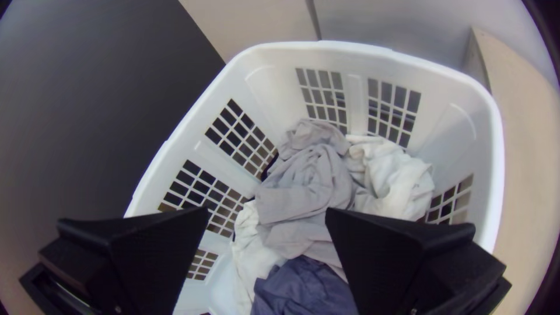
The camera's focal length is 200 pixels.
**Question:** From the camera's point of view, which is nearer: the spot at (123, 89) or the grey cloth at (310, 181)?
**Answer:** The grey cloth at (310, 181).

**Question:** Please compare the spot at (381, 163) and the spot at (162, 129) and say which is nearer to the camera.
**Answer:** The spot at (381, 163).

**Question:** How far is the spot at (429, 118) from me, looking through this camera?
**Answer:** Roughly 19.9 cm.

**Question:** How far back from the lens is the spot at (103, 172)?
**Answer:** Roughly 62.3 cm.

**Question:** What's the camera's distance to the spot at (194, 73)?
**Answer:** Roughly 81.8 cm.

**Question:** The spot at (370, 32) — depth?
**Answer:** Roughly 37.8 cm.

